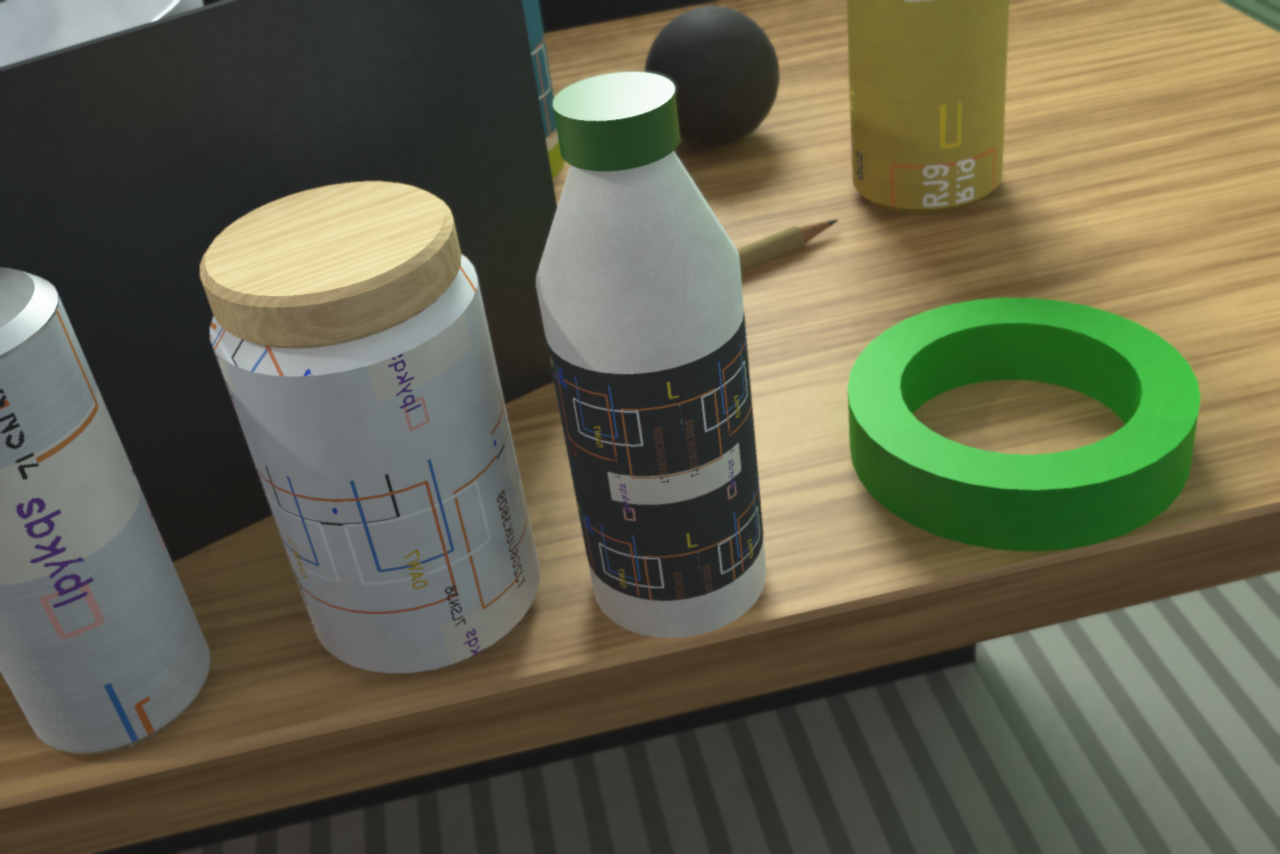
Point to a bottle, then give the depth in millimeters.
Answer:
(650, 367), 341 millimeters

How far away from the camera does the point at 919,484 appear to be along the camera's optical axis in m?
0.41

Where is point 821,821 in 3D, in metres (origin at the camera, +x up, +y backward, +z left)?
(-0.396, -1.347, -0.182)

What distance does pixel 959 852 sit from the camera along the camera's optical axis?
1299mm

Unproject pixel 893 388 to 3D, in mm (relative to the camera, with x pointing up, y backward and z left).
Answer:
(13, -445, -84)

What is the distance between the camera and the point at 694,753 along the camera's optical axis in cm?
143.8

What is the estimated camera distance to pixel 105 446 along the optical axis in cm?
34.9

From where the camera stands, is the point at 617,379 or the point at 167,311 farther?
the point at 167,311

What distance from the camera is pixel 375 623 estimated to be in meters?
0.38

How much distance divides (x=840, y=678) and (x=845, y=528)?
1079mm

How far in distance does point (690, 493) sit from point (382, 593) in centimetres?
9.0

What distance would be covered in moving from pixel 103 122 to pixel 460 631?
17.6cm

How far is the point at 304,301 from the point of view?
0.32 metres

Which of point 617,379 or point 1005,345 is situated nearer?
point 617,379

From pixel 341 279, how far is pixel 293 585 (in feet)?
0.48

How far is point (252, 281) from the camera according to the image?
0.33 m

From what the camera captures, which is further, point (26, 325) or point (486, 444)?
point (486, 444)

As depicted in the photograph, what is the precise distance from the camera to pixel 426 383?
1.120ft
